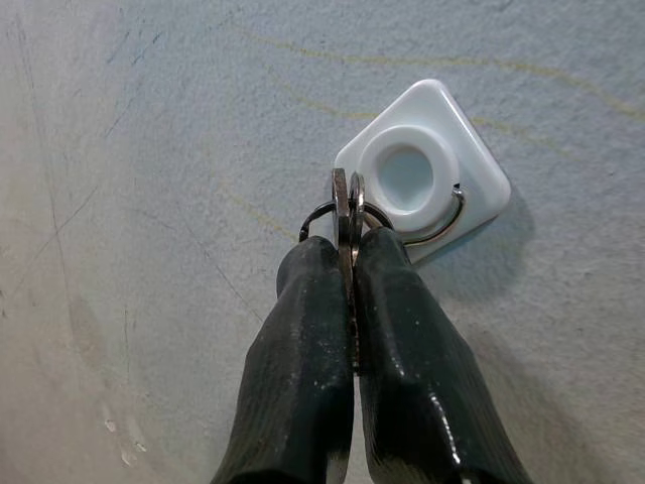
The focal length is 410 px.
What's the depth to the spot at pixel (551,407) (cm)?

Its depth is about 10.3 cm.

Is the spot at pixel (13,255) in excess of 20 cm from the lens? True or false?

True.

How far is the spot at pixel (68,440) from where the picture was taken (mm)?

The camera is 353 mm from the spot at pixel (68,440).

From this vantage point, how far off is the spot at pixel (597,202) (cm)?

That's 8.7 cm.

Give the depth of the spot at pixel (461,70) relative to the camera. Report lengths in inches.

It's roughly 3.9 in from the lens.

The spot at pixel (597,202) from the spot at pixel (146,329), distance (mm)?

approx 217 mm

